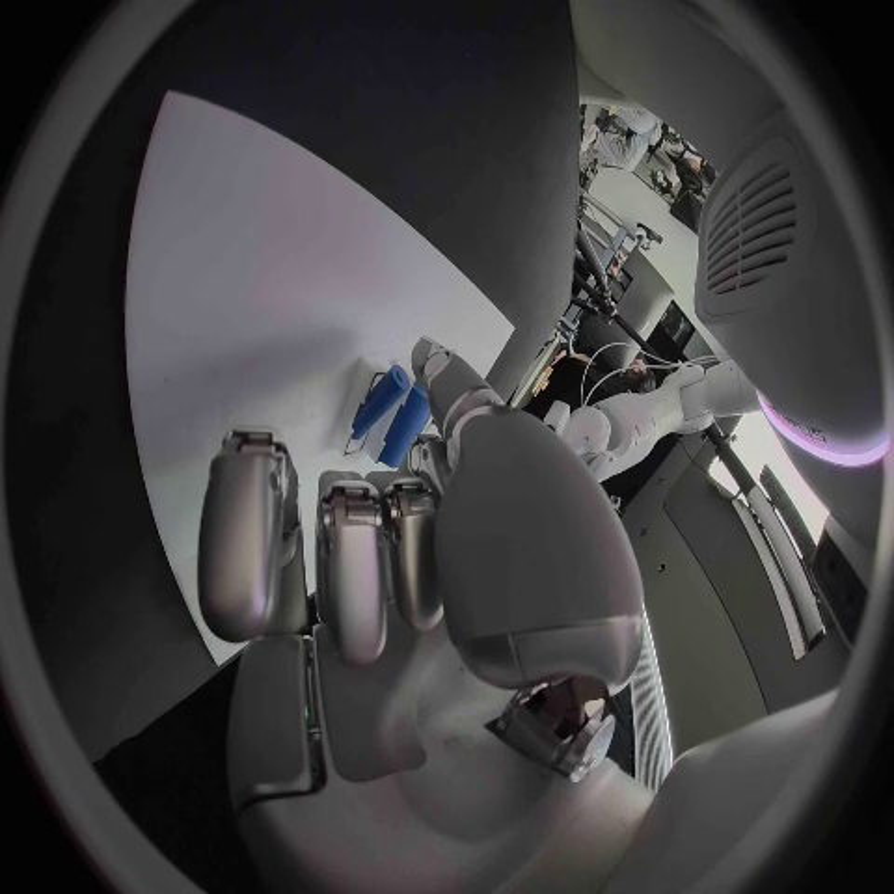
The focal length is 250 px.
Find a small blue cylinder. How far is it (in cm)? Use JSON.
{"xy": [390, 390], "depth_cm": 14.0}
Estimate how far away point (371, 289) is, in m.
0.113
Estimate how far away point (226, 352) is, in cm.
7.0
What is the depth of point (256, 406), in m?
0.096
